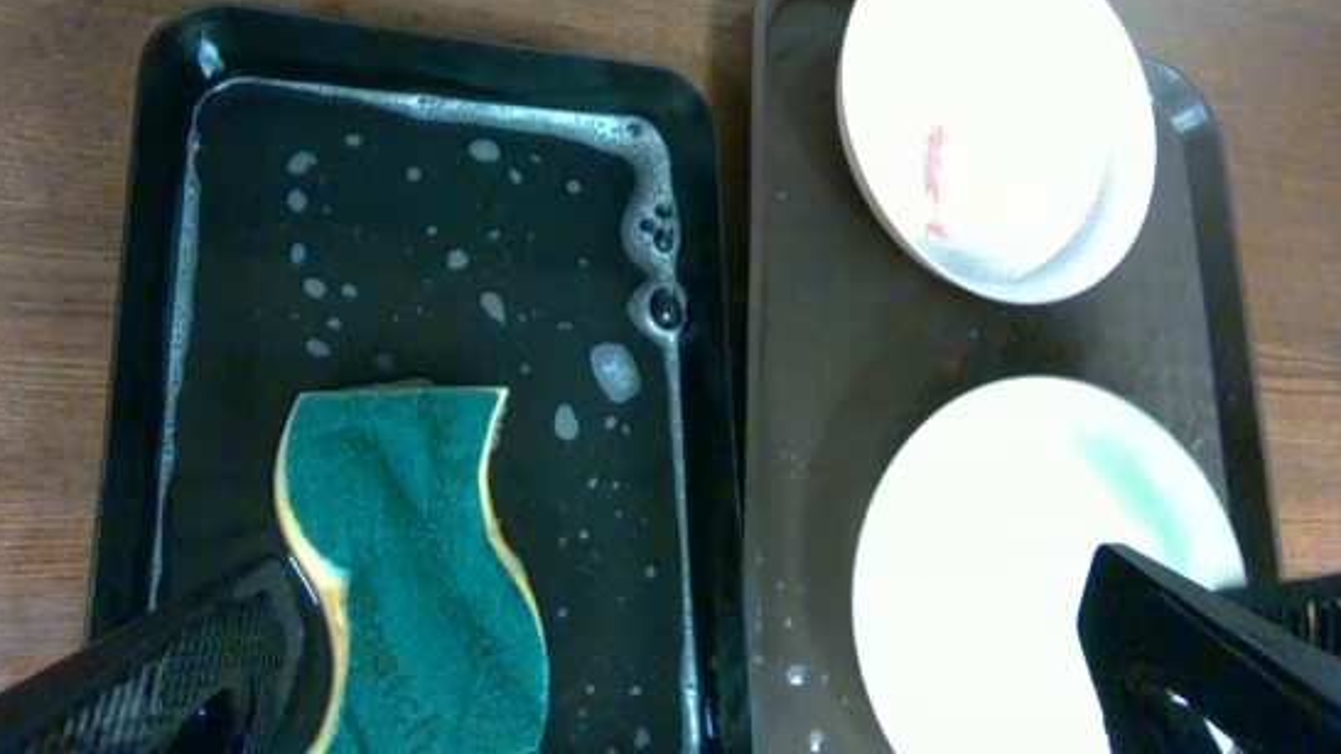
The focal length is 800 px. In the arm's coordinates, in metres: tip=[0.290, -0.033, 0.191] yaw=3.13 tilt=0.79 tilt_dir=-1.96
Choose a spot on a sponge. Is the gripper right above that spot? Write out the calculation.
Sponge: at (411, 568)
Where the gripper would land: (493, 549)
Error right in the image ≈ -0.025 m
Error up in the image ≈ -0.006 m
Image right, in the arm's axes = (cos(yaw), sin(yaw)) = (cos(3.13), sin(3.13)) = (-1.000, 0.012)
Image up, in the arm's axes = (-sin(yaw), cos(yaw)) = (-0.012, -1.000)
Move = error right * image right + error up * image up = -0.025 * (-1.000, 0.012) + (-0.006) * (-0.012, -1.000) = (0.025, 0.006) m
Goal = tip + move = (0.290, -0.033) + (0.025, 0.006) = (0.315, -0.027) m
Length of the move = sqrt(0.025^2 + 0.006^2) = 0.026 m
Lined up (within 0.02 m)? 0.026 >= 0.02, so no
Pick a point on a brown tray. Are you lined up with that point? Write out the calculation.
Brown tray: at (875, 340)
Where the gripper would land: (493, 549)
Error right in the image ≈ 0.164 m
Error up in the image ≈ 0.090 m
Image right, in the arm's axes = (cos(yaw), sin(yaw)) = (cos(3.13), sin(3.13)) = (-1.000, 0.012)
Image up, in the arm's axes = (-sin(yaw), cos(yaw)) = (-0.012, -1.000)
Move = error right * image right + error up * image up = 0.164 * (-1.000, 0.012) + 0.090 * (-0.012, -1.000) = (-0.165, -0.088) m
Goal = tip + move = (0.290, -0.033) + (-0.165, -0.088) = (0.125, -0.121) m
Length of the move = sqrt((-0.165)^2 + (-0.088)^2) = 0.187 m
Lined up (within 0.02 m)? 0.187 >= 0.02, so no
